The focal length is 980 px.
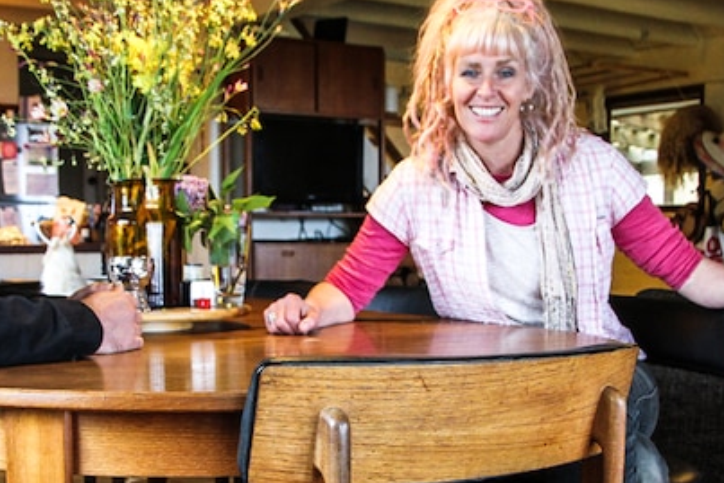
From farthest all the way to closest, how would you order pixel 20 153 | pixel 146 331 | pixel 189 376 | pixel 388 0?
pixel 388 0, pixel 20 153, pixel 146 331, pixel 189 376

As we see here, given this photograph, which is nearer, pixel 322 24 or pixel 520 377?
pixel 520 377

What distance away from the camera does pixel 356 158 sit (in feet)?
26.3

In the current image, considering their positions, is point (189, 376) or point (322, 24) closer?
point (189, 376)

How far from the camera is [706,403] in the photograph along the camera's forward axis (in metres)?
3.27

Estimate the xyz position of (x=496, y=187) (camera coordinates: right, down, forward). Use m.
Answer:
(0.26, -0.10, 1.95)

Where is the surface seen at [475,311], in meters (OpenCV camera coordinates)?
(0.23, 0.15, 2.03)

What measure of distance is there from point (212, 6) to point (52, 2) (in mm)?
329

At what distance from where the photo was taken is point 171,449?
1.15 meters

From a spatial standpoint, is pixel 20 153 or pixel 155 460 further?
pixel 20 153

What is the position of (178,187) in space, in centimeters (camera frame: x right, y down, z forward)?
(-39, -11, 209)

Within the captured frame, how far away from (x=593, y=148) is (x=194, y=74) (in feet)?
2.78

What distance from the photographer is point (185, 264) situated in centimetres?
222

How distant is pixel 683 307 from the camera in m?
2.01

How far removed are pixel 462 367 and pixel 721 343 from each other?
1.05 metres

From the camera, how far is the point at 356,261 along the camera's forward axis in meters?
2.06

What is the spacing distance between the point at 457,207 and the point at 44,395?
108 centimetres

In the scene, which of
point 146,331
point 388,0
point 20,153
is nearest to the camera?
point 146,331

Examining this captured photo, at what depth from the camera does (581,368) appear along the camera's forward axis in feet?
3.71

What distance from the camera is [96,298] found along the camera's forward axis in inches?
58.7

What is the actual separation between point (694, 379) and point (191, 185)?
1.98 meters

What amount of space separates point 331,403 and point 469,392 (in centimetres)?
15

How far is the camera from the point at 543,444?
1.11m
